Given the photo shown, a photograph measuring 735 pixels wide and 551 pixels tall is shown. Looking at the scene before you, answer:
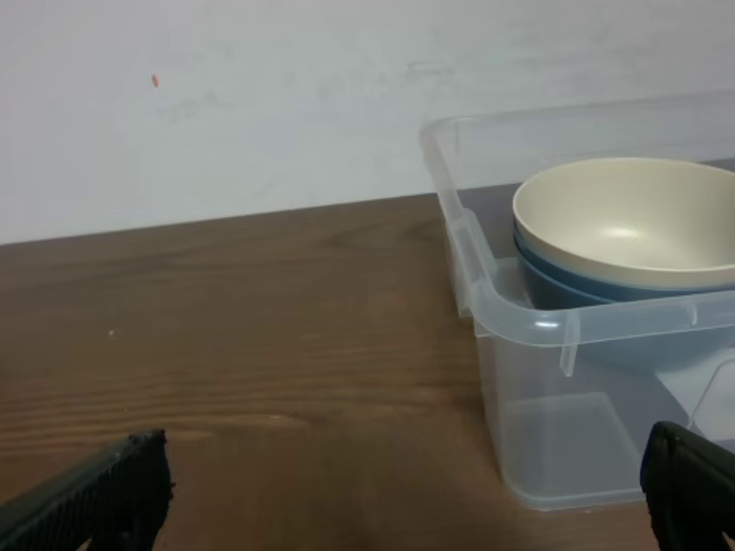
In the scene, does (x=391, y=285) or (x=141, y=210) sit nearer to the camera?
(x=391, y=285)

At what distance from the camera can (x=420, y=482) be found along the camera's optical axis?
0.910ft

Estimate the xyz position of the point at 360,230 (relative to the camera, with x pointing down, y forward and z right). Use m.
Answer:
(-0.050, 0.555, -0.007)

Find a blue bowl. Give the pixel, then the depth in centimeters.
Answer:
(578, 282), 28.3 centimeters

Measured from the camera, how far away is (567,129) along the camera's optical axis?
38.9cm

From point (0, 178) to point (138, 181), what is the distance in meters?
0.16

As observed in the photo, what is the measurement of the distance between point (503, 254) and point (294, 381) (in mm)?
210

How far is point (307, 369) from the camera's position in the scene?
14.63 inches

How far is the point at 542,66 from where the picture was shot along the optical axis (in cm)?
54.4

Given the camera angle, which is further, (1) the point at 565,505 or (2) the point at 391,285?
(2) the point at 391,285

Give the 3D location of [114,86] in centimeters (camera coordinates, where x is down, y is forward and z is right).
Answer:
(-20.4, 55.0, -27.3)

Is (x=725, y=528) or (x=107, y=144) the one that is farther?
(x=107, y=144)

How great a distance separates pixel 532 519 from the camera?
24.9 cm

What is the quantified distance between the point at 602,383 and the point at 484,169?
24.0 cm

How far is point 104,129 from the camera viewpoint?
57.5 centimetres

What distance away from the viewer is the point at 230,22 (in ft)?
1.70

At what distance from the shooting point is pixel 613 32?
20.67 inches

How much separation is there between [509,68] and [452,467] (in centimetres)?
44.4
